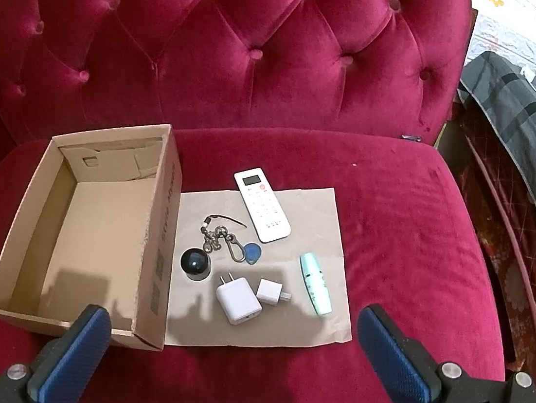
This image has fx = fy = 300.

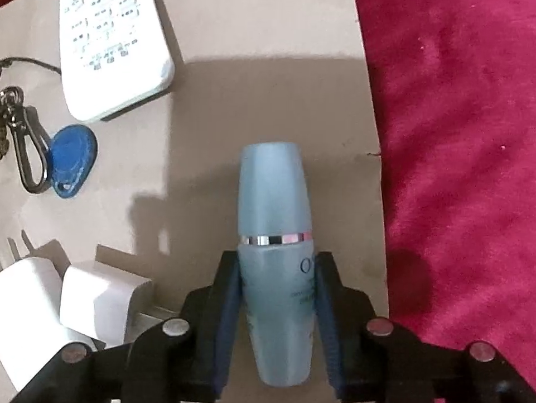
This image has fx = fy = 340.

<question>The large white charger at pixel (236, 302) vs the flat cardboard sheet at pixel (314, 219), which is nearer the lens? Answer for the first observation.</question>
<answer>That would be the large white charger.</answer>
